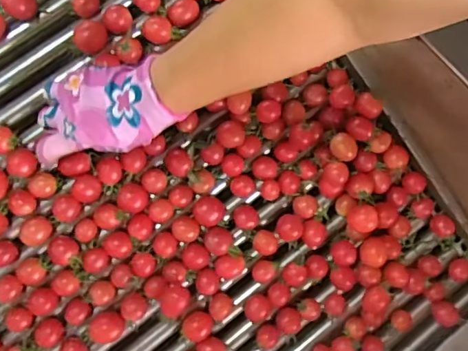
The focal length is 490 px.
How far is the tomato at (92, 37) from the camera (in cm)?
51.1
